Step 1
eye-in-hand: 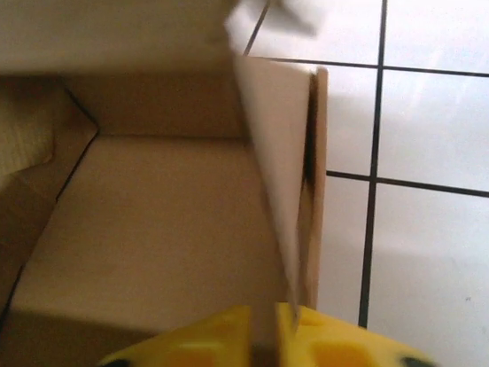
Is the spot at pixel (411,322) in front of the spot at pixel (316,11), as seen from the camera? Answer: yes
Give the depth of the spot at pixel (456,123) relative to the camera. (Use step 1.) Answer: 20.9 cm
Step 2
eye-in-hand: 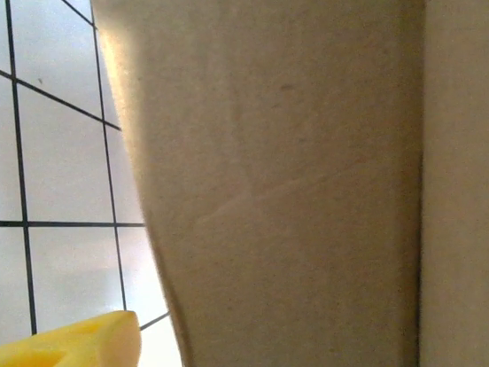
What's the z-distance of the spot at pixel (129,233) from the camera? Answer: 34.6 cm
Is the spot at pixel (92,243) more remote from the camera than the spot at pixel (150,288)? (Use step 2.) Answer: no
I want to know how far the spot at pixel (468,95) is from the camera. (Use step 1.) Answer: 22.1 cm
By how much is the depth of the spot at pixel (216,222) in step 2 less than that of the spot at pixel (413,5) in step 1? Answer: 22.2 cm
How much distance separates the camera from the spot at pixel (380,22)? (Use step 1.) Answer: 27.9 cm
